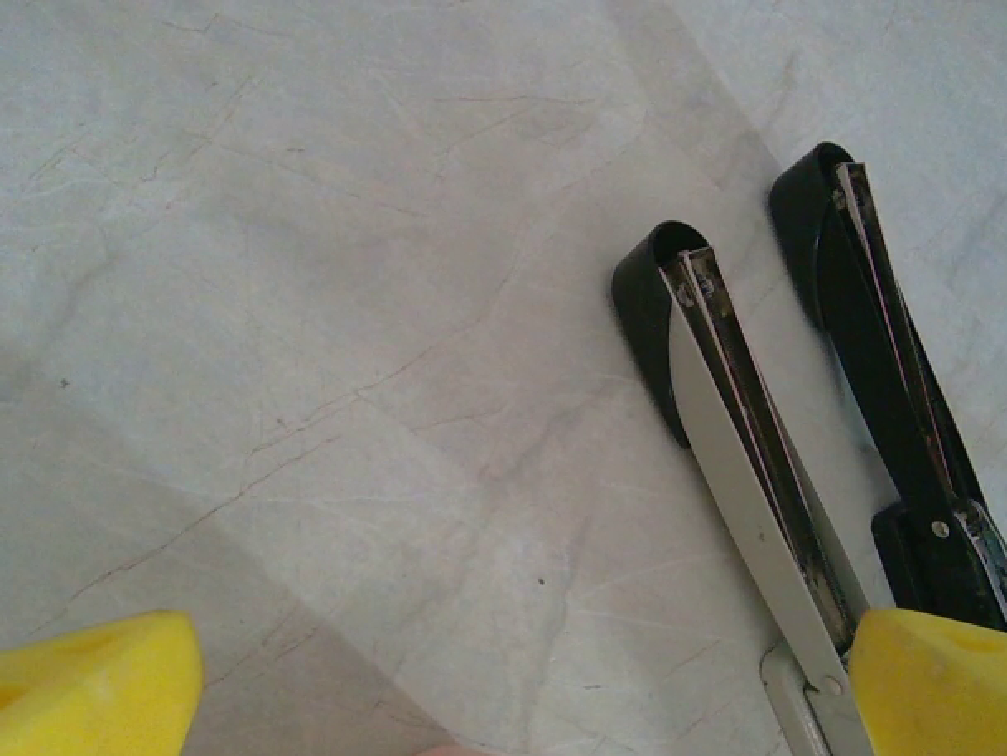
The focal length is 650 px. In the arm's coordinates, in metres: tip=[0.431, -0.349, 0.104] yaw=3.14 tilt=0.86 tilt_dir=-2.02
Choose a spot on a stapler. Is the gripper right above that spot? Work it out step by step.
Stapler: at (948, 564)
Going straight down, the gripper lands at: (382, 626)
Error right in the picture ≈ 0.195 m
Error up in the picture ≈ 0.016 m
Picture right, in the arm's axes = (cos(yaw), sin(yaw)) = (cos(3.14), sin(3.14)) = (-1.000, 0.002)
Picture up, in the arm's axes = (-sin(yaw), cos(yaw)) = (-0.002, -1.000)
Move = error right × picture right + error up × picture up = 0.195 × (-1.000, 0.002) + 0.016 × (-0.002, -1.000) = (-0.195, -0.016) m
Target = tip + move = (0.431, -0.349) + (-0.195, -0.016) = (0.236, -0.365) m
Length of the move = √((-0.195)² + (-0.016)²) = 0.196 m
Lined up (within 0.02 m)? 0.196 ≥ 0.02, so no
